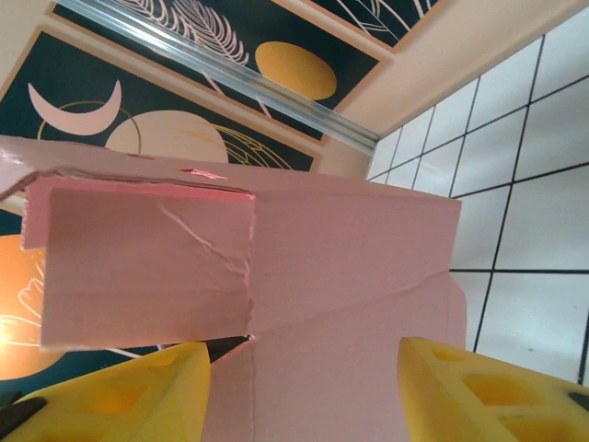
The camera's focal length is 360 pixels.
> Farther one, point x=59, y=63 or point x=532, y=326?
point x=59, y=63
> Find the distance between point x=231, y=399 and point x=149, y=320. Report lengths in millimetres.
approx. 34mm
> Of point x=186, y=98 and point x=149, y=320, which is a longer way from the camera?
point x=186, y=98
